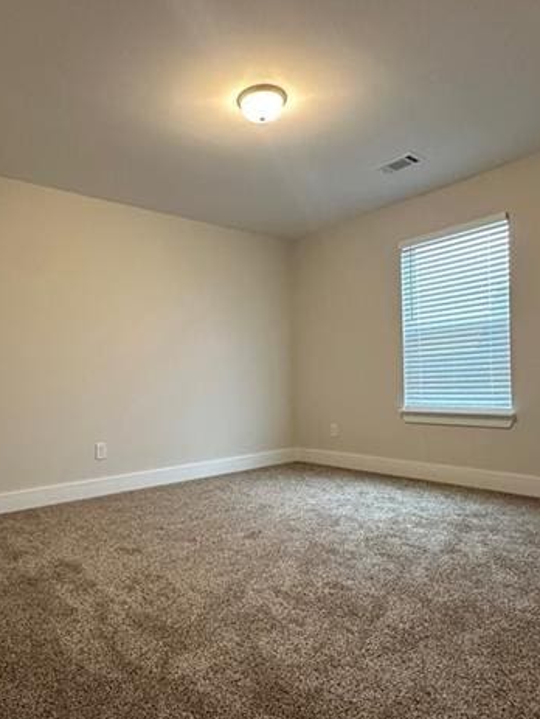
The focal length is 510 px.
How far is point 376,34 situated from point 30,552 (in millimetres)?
2977

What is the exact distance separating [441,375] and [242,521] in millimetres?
2144

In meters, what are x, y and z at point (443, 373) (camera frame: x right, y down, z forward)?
(1.39, 0.13, 4.25)

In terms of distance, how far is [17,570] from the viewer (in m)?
2.25

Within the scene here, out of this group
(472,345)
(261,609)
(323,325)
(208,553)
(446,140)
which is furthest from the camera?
(323,325)

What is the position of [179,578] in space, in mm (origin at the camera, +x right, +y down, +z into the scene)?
(-404, 969, 2145)

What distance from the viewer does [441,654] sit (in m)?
1.55

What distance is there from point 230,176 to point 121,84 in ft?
4.26

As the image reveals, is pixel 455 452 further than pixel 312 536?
Yes

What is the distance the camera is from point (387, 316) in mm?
4659

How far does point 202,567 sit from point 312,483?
202 cm

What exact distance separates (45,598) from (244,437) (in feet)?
10.3

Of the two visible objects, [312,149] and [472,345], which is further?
[472,345]

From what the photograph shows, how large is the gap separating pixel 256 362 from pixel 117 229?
6.10 ft

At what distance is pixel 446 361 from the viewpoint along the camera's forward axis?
424 cm

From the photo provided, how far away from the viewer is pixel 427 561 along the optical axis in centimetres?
237

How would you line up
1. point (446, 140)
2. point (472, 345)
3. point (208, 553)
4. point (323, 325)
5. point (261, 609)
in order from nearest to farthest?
point (261, 609)
point (208, 553)
point (446, 140)
point (472, 345)
point (323, 325)

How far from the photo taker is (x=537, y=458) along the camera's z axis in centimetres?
368

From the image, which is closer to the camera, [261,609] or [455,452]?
[261,609]

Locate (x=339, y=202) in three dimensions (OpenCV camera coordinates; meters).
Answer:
(0.57, -1.32, 4.50)

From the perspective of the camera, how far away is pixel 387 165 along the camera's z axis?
3.77 m

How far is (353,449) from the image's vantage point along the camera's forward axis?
192 inches

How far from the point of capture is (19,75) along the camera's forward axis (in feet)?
8.06
